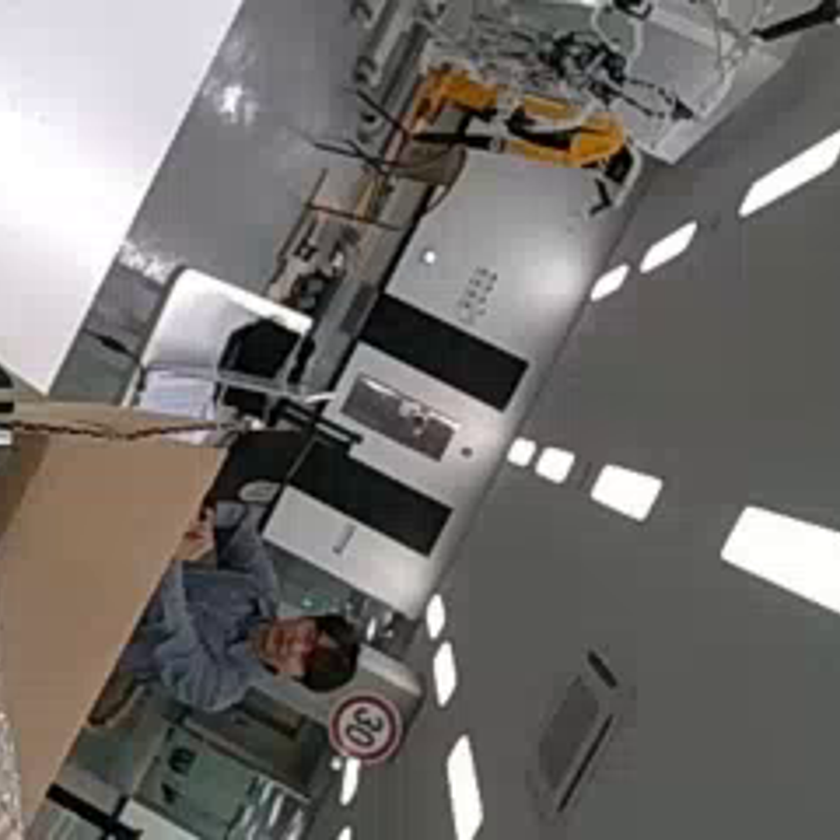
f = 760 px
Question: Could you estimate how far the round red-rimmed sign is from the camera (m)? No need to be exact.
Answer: 4.8

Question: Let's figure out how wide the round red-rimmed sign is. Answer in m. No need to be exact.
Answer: 0.4

